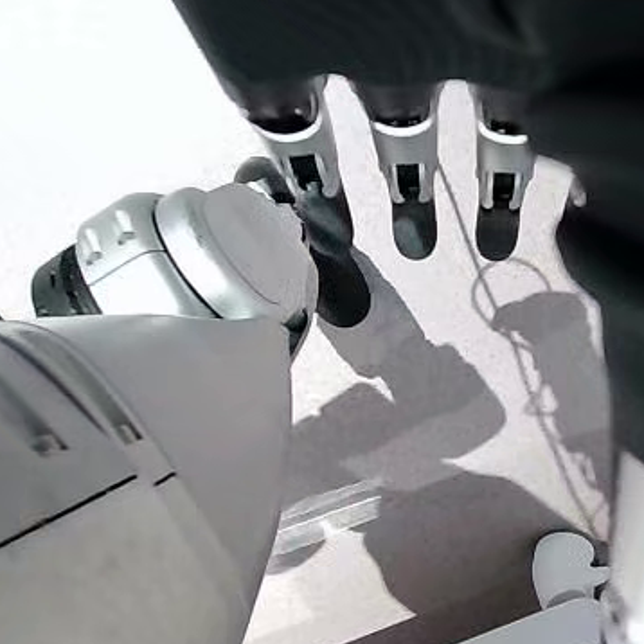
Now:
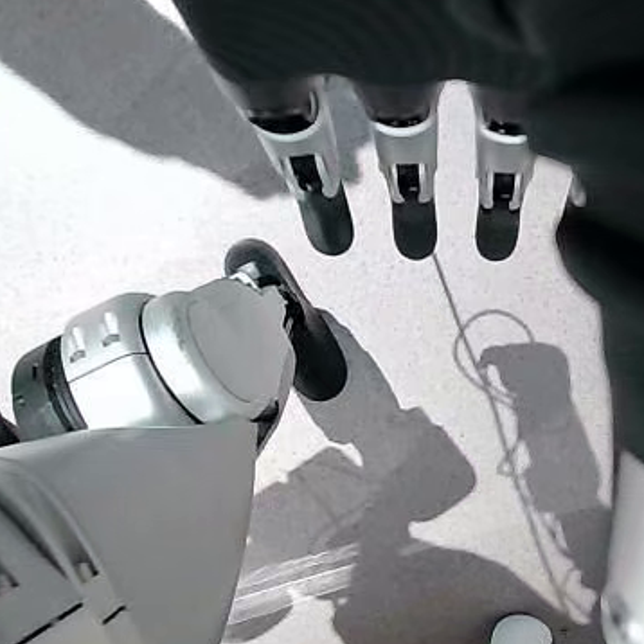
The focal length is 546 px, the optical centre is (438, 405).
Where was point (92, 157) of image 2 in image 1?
[85, 77]
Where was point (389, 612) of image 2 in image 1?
[430, 536]
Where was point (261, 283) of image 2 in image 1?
[274, 199]
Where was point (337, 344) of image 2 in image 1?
[358, 268]
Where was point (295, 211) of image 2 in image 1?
hidden
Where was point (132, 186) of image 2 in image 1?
[129, 106]
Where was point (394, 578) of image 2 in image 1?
[433, 503]
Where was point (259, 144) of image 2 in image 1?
hidden
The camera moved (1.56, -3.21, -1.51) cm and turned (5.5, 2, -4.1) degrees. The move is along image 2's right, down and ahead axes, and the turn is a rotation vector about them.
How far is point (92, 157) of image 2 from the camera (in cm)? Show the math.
Same point in image 1: (85, 77)
Lens distortion: too large to triangulate
Estimated depth ≈ 56.4 cm
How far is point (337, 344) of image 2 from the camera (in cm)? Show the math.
Same point in image 1: (358, 268)
Lens distortion: small
With the camera's turn undone = (358, 268) rotated by (-5.5, -2, 4.1) degrees = (348, 316)
Parallax in y = 316 - 344 = -28 px
Pixels from centre = 316 - 405 = -89 px
Depth = (focal length · move down - pixels from centre · move ahead) / parallax = (546 · (-3.21) - (-89) · (-1.51)) / (-28) = (-1752.66 - 134.39) / (-28) = -1887.05 / (-28) = 67.4 cm
